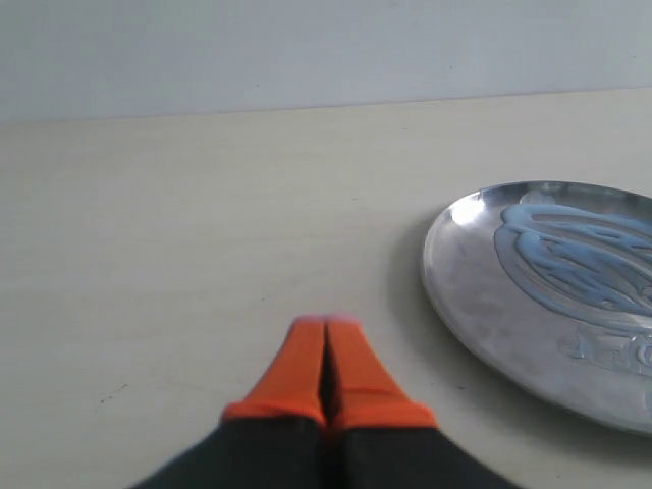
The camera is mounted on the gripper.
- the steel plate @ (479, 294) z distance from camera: 0.36m
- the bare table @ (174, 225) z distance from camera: 0.44m
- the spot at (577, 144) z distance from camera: 0.54m
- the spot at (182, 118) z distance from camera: 0.62m
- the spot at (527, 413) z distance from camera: 0.29m
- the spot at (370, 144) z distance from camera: 0.56m
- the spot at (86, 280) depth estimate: 0.38m
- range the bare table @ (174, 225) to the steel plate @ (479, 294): 0.26m
